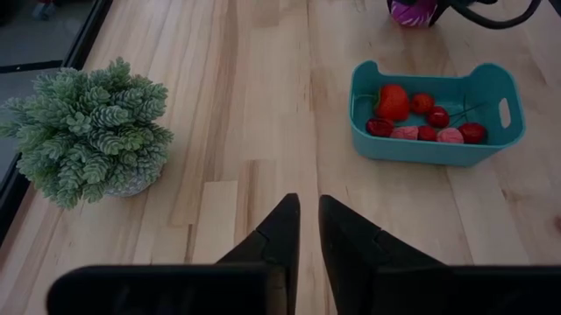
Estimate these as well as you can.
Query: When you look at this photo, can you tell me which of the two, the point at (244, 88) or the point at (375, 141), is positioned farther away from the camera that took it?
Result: the point at (244, 88)
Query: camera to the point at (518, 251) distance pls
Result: 257 mm
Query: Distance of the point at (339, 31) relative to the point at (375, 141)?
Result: 237 mm
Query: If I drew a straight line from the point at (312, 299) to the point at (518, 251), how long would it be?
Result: 194 mm
